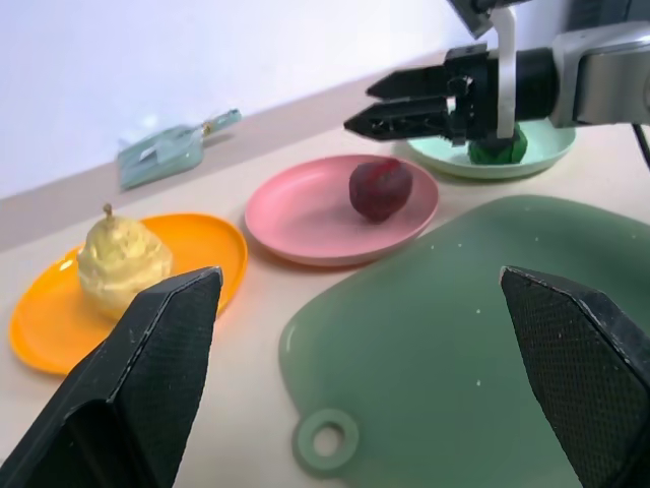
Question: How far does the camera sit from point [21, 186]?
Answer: about 59.1 cm

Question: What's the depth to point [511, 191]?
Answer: about 40.6 cm

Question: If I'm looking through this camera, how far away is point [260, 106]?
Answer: about 73.7 cm

